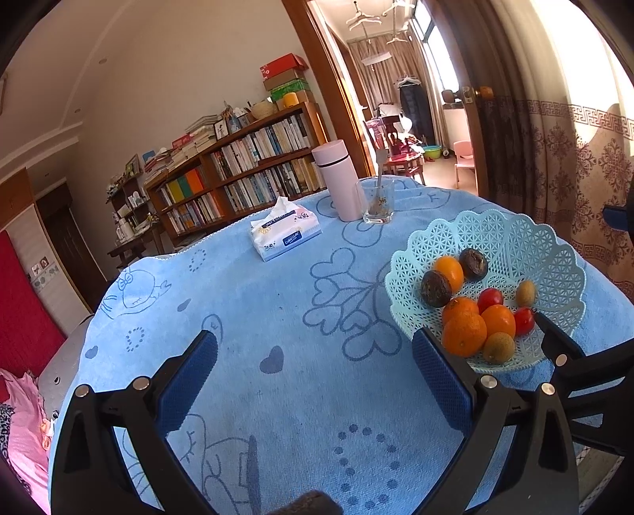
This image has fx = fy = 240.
Give an estimate of the distance between the tissue pack located at (284,235) and the point at (163,164). (in m)
1.76
Find the depth of the point at (203,411). (in m)
0.21
What's the spatial distance between the point at (178,225) and the point at (174,94) in m?
1.17
What distance separates the tissue pack located at (284,235) from the camera in m?
0.44
